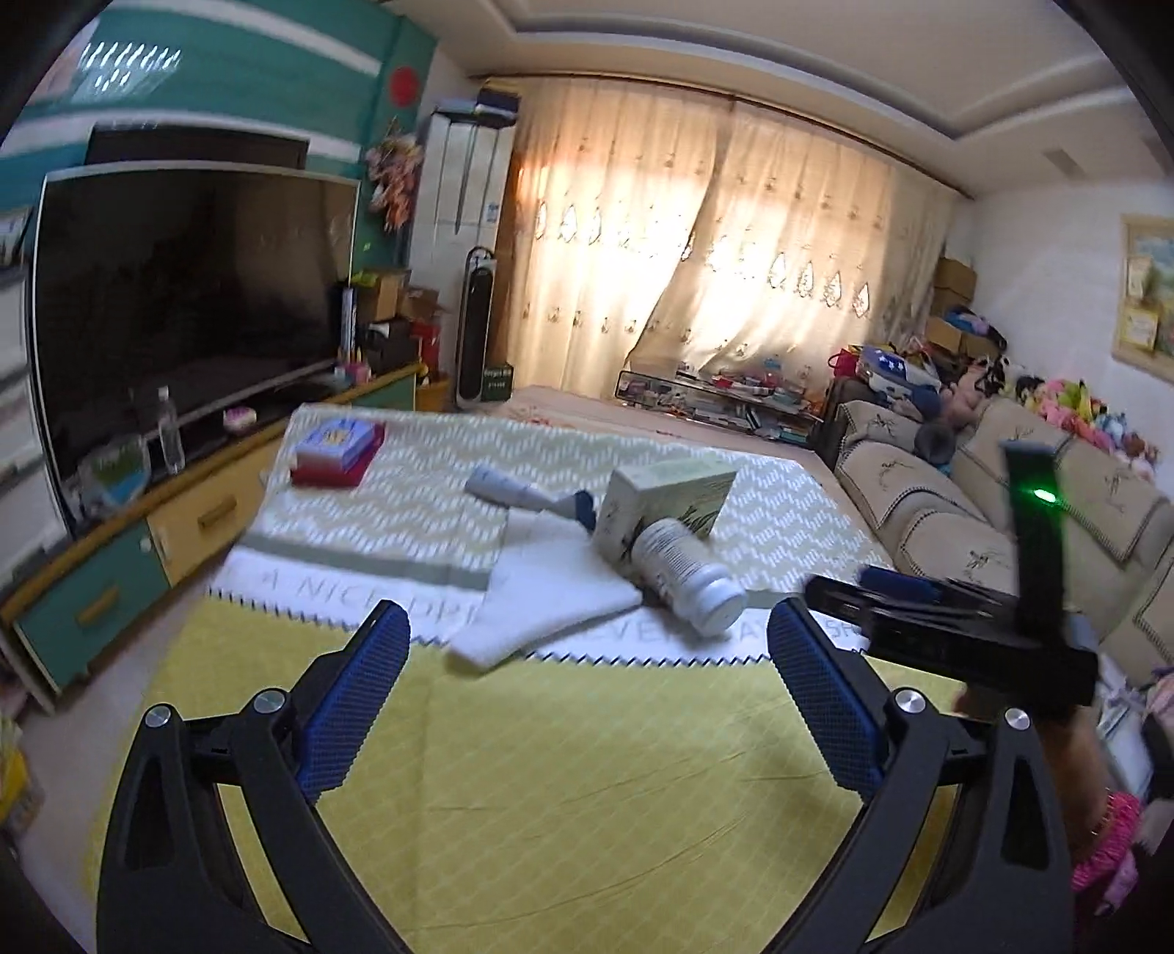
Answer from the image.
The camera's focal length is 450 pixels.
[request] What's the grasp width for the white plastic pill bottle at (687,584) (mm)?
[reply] About 45 mm, judging by the image.
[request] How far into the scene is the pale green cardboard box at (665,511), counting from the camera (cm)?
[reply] It's 33.0 cm away.
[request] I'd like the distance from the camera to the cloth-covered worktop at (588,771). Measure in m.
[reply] Depth: 0.185 m.
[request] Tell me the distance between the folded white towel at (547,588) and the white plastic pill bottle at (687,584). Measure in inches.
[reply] 3.5 in
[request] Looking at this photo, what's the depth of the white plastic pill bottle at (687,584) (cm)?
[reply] The depth is 27.3 cm.
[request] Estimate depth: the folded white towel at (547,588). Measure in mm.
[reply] I'd estimate 287 mm.
